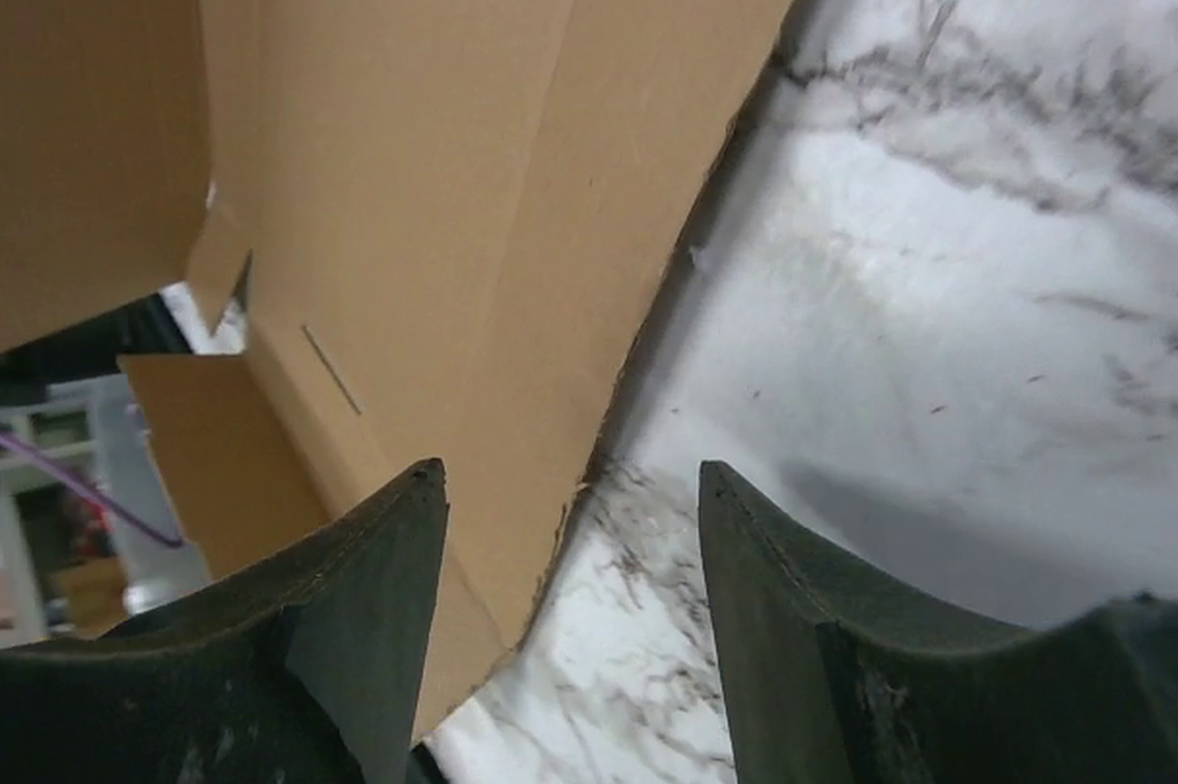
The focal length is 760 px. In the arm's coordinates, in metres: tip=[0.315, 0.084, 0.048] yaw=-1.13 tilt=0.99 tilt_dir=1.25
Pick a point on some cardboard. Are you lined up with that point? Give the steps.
Cardboard: pixel (470, 115)
Spot straight below the gripper: (697, 434)
Gap right in the image ~ -0.078 m
Gap up in the image ~ 0.074 m
Image right, in the arm's axes = (cos(yaw), sin(yaw)) = (cos(-1.13), sin(-1.13)) = (0.427, -0.904)
Image up, in the arm's axes = (-sin(yaw), cos(yaw)) = (0.904, 0.427)
Move = gap right * image right + gap up * image up = -0.078 * (0.427, -0.904) + 0.074 * (0.904, 0.427) = (0.034, 0.102) m
Target = tip + move = (0.315, 0.084) + (0.034, 0.102) = (0.349, 0.186) m
Distance to move = sqrt(0.034**2 + 0.102**2) = 0.108 m
Lined up (within 0.02 m)? 0.108 >= 0.02, so no
